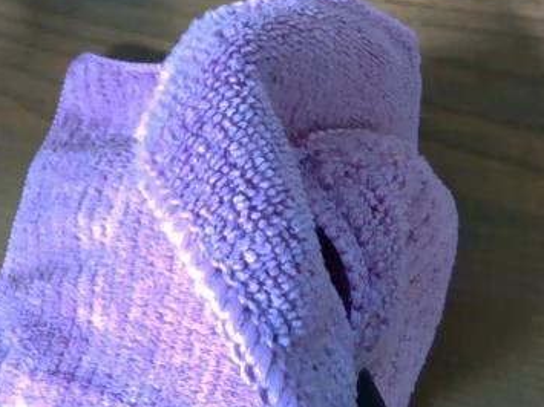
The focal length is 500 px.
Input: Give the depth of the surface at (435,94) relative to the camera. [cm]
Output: roughly 19.1 centimeters
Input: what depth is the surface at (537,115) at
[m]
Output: roughly 0.175 meters
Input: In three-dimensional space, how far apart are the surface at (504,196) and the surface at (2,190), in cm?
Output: roughly 23.3 centimeters
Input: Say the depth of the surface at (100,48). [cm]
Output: roughly 25.5 centimeters
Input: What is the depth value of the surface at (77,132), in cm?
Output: roughly 24.1 centimeters
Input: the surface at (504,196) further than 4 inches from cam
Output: yes
